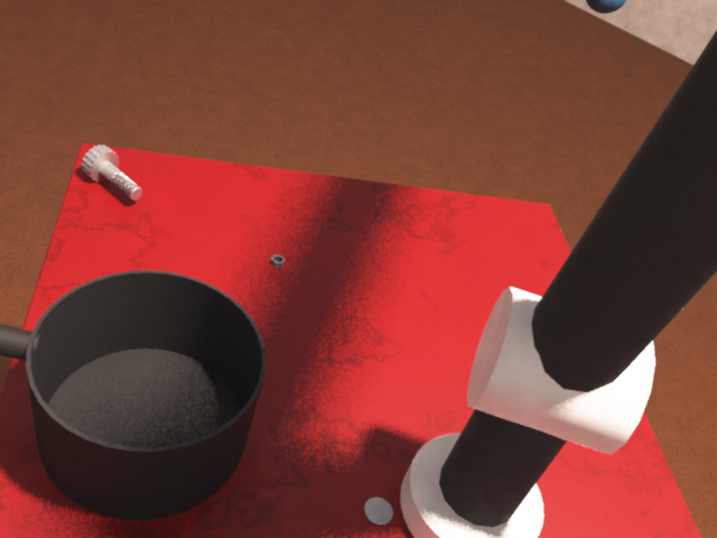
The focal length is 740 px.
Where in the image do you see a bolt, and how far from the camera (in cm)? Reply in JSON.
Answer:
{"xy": [105, 169], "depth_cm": 78.2}

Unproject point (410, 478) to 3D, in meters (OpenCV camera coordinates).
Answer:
(0.041, 0.164, 0.581)

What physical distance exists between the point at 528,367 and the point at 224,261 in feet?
1.299

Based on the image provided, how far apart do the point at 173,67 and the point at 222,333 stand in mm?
1937

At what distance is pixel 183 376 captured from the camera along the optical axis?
63.3 cm

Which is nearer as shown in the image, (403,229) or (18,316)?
(403,229)

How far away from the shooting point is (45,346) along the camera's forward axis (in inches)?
21.46

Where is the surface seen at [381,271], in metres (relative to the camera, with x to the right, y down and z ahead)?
(0.025, 0.003, 0.802)

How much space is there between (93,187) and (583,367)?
57.3 cm

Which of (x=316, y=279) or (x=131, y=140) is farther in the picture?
(x=131, y=140)

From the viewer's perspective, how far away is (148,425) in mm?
590

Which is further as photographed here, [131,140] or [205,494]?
[131,140]

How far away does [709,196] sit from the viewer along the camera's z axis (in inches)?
12.77

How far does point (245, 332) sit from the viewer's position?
0.585 meters

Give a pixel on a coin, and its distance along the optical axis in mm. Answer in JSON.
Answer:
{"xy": [378, 511], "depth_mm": 586}

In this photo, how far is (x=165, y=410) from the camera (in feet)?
1.980

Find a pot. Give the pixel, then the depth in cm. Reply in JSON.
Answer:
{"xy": [120, 385], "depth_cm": 61.1}

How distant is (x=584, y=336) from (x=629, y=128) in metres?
2.572

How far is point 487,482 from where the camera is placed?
52.8cm

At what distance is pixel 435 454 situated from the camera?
59.9 cm
